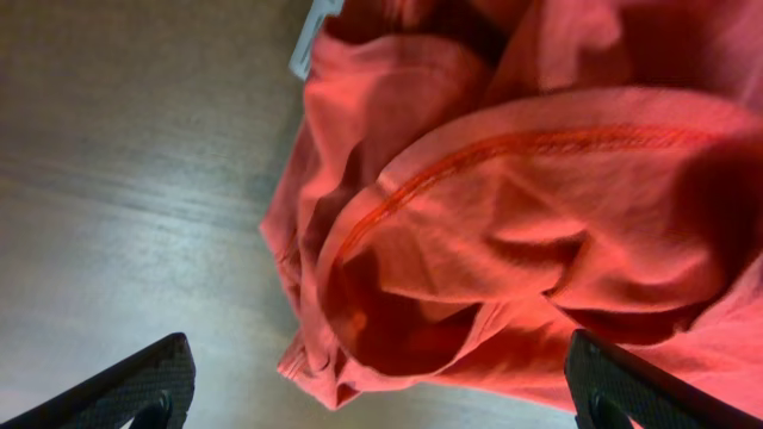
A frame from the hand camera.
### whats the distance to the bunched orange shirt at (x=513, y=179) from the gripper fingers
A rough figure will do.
6 cm

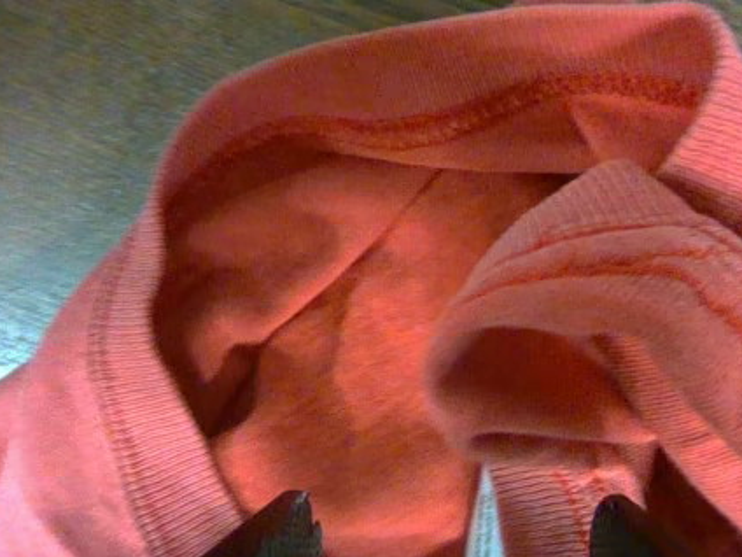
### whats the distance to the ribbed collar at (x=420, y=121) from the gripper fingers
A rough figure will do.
9 cm

